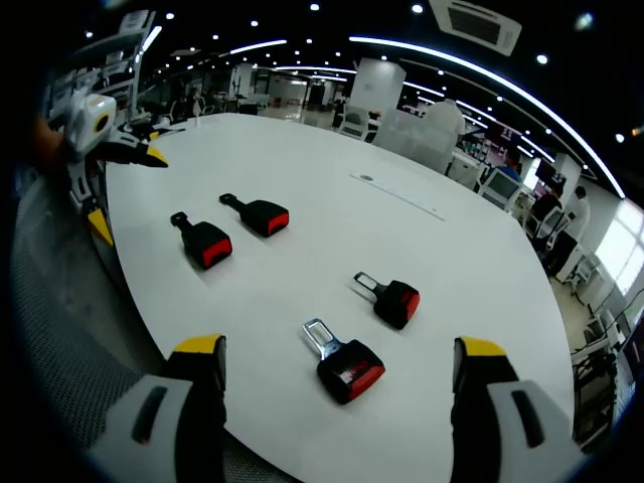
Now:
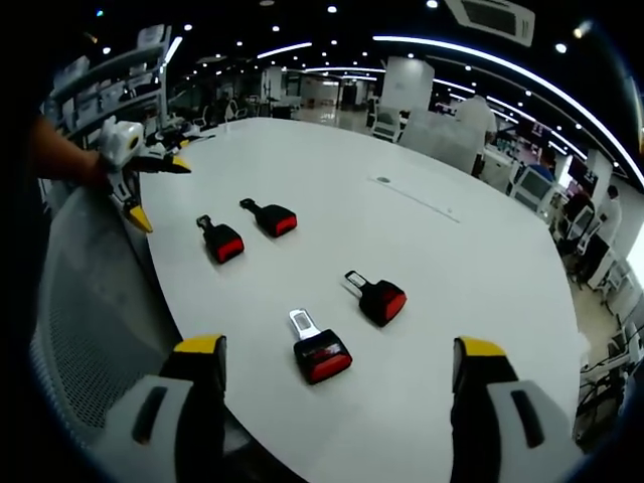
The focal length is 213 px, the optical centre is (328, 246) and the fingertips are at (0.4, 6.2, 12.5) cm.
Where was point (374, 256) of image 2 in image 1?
[373, 254]
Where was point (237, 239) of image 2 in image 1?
[225, 240]
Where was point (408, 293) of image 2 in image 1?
[419, 293]
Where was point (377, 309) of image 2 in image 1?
[395, 312]
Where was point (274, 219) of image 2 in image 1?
[264, 217]
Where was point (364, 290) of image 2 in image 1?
[377, 292]
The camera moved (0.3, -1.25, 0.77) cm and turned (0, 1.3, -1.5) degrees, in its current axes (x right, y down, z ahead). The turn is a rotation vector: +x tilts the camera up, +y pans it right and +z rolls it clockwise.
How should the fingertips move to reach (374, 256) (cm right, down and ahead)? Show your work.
In image 1: (373, 254)
Lens distortion: small
Without the rotation = (373, 254) rotated by (0, -1.3, 1.5) degrees = (368, 255)
Disparity in x = 368 - 374 = -6 px, too small to triangulate
Depth: about 34.6 cm
Right of the camera = (x - centre x) * depth / focal length = (374 - 328) * 34.6 / 213 = 7.5 cm
Down from the camera = (y - centre y) * depth / focal length = (256 - 246) * 34.6 / 213 = 1.6 cm
Offset = (right, down, depth) - fingertips = (7.5, 1.6, 34.6) - (0.4, 6.2, 12.5) = (7.1, -4.6, 22.1) cm
If I closed now, would that point be between the fingertips? no
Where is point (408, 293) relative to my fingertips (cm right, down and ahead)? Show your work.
In image 1: (419, 293)
Lens distortion: small
Without the rotation = (419, 293) rotated by (0, -1.3, 1.5) degrees = (412, 295)
Disparity in x = 412 - 408 = 4 px, too small to triangulate
Depth: about 29.1 cm
Right of the camera: about 11.6 cm
Down from the camera: about 6.9 cm
Offset = (right, down, depth) - fingertips = (11.6, 6.9, 29.1) - (0.4, 6.2, 12.5) = (11.2, 0.7, 16.6) cm
If I closed now, would that point be between the fingertips? no
